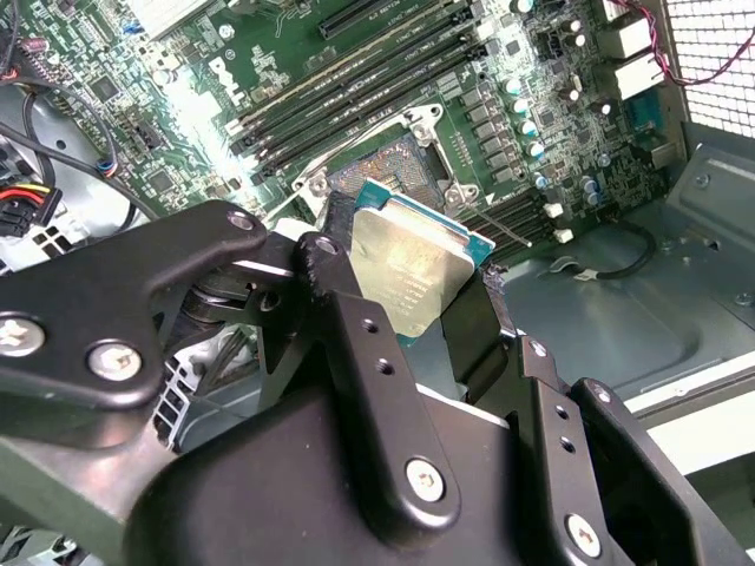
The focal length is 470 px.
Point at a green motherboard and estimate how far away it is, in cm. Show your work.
Position in the image: (261, 105)
Endpoints: (111, 129), (657, 129)
Size in pixels = 657 - 111 = 546 px
True size: about 32.6 cm
Depth = focal length * true size / size in pixels = 470 * 32.6 / 546 = 28.1 cm
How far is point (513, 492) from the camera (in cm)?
7.8
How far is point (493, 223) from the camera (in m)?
0.306
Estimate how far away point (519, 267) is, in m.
0.323
